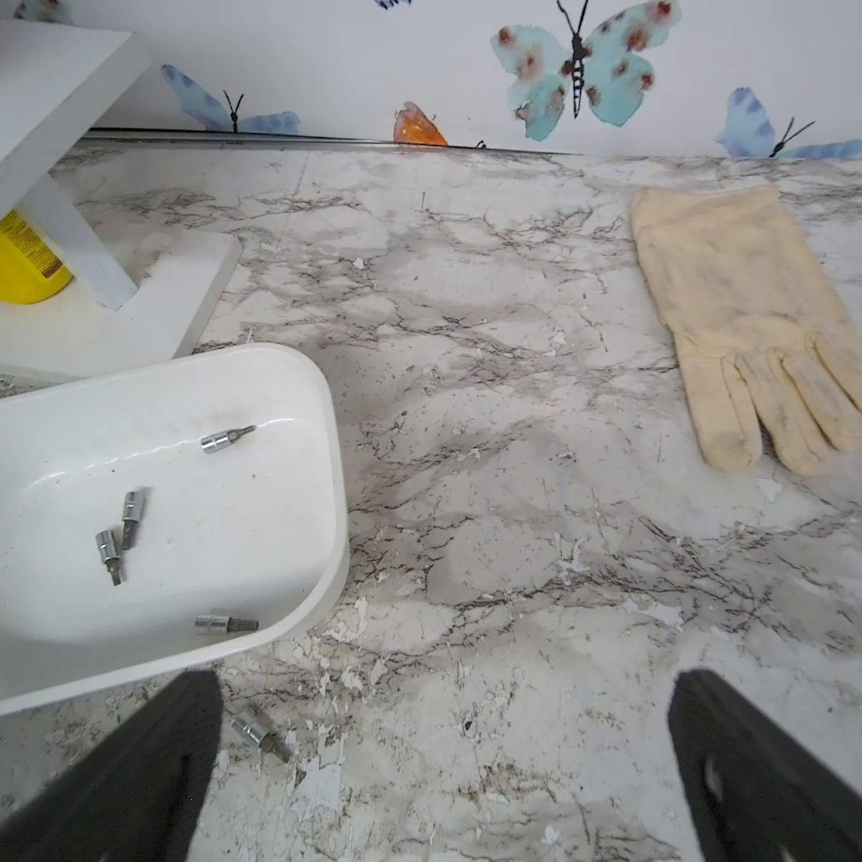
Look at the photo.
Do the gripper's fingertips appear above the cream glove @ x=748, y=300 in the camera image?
No.
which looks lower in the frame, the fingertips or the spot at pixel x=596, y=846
In the frame, the spot at pixel x=596, y=846 appears lower than the fingertips.
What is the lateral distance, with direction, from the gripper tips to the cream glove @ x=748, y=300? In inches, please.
About 9.1 inches right, I think.
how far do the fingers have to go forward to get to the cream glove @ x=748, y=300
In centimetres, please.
Estimated 29.9 centimetres.
